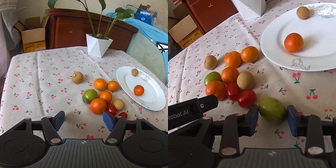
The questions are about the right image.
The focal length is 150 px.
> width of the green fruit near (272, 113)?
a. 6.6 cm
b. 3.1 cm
b. 3.1 cm
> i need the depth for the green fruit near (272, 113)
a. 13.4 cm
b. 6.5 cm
a. 13.4 cm
